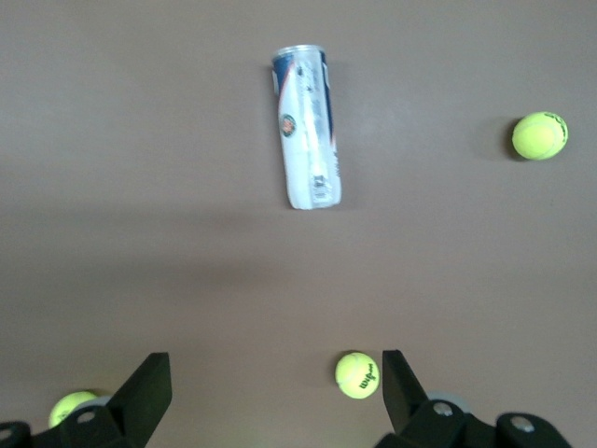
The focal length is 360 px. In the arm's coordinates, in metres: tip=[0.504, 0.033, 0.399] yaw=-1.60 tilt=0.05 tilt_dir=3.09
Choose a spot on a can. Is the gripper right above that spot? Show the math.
Can: pixel (301, 79)
Where the gripper would land: (291, 220)
Gap right in the picture ≈ 0.017 m
Gap up in the picture ≈ 0.195 m
Picture right, in the arm's axes = (cos(yaw), sin(yaw)) = (cos(-1.60), sin(-1.60)) = (-0.029, -1.000)
Picture up, in the arm's axes = (-sin(yaw), cos(yaw)) = (1.000, -0.029)
Move = gap right × picture right + gap up × picture up = 0.017 × (-0.029, -1.000) + 0.195 × (1.000, -0.029) = (0.195, -0.023) m
New position = tip + move = (0.504, 0.033) + (0.195, -0.023) = (0.699, 0.010) m
Distance to move = √(0.195² + (-0.023)²) = 0.196 m
Lined up (within 0.02 m)? 0.196 ≥ 0.02, so no
